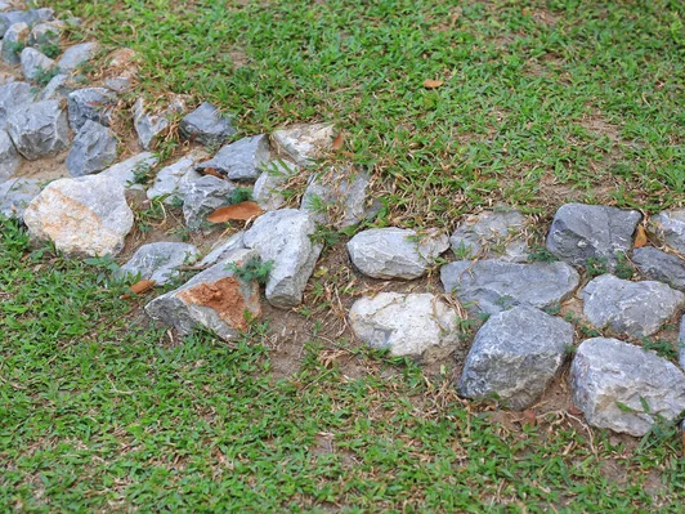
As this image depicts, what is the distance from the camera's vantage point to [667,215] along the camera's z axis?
3766 mm

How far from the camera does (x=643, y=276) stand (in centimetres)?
363

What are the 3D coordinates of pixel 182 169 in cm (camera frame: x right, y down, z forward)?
(-83, -45, 441)

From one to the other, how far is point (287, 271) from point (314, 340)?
0.33m

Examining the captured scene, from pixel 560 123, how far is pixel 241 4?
210 centimetres

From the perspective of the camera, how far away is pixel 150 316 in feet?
12.6

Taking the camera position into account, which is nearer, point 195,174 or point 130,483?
point 130,483

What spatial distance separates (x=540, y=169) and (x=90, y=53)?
2.74 metres

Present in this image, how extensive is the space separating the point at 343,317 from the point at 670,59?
8.01 feet

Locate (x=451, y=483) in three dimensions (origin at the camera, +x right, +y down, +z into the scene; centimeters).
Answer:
(40, 84, 313)

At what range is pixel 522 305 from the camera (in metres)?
3.55

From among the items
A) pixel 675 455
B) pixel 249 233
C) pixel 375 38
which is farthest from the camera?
pixel 375 38

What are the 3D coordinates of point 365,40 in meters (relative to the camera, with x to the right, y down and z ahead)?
(0.13, -1.20, 4.73)

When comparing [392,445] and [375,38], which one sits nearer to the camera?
[392,445]

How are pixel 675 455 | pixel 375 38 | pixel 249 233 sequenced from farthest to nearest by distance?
1. pixel 375 38
2. pixel 249 233
3. pixel 675 455

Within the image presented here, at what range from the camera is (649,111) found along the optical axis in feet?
14.2

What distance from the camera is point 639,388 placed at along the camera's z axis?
128 inches

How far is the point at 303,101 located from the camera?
4.44m

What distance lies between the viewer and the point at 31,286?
405cm

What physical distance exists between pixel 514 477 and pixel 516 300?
2.57 ft

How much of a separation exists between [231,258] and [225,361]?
1.61 ft

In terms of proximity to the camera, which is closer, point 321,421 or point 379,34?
point 321,421

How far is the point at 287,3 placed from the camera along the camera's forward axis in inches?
199
